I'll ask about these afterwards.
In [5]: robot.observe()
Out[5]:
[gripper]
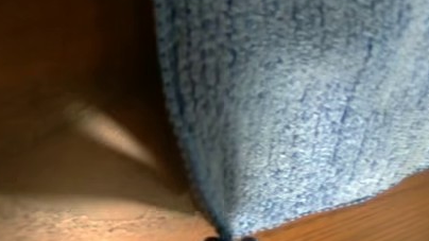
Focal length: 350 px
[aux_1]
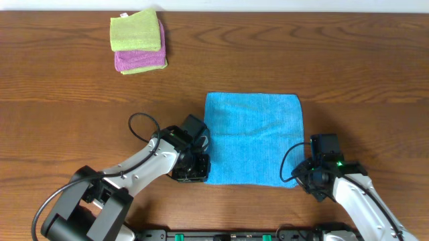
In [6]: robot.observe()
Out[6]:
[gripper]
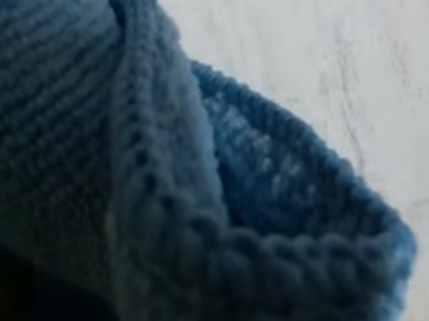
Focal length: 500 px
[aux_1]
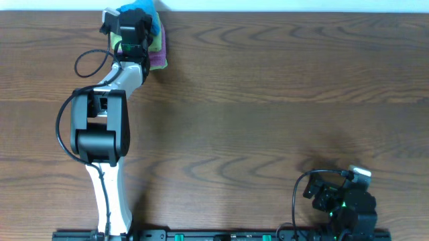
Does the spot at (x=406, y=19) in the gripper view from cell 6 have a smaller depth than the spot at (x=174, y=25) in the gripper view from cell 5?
no

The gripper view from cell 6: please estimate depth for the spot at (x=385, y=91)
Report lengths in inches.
9.2

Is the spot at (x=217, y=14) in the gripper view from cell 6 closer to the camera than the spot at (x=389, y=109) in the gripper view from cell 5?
no

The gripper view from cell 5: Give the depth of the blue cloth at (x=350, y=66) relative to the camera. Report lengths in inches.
3.4

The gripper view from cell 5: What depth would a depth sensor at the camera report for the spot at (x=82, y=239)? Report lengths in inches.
3.4

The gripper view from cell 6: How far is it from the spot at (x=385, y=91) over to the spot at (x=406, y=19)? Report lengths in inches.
1.3

